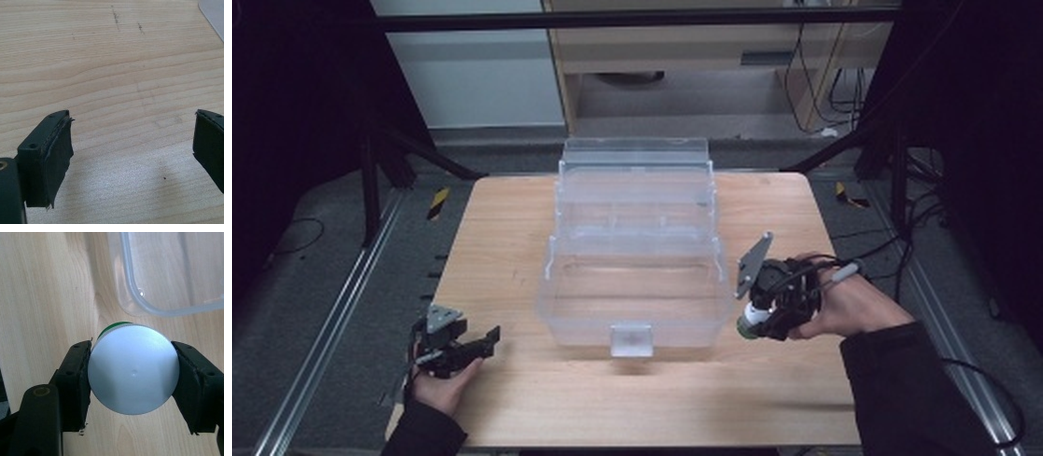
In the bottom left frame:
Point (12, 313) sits 24.7 centimeters from the camera.
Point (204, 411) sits 7.2 centimeters from the camera.
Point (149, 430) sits 27.7 centimeters from the camera.
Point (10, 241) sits 24.1 centimeters from the camera.
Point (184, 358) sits 8.5 centimeters from the camera.
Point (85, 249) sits 25.1 centimeters from the camera.
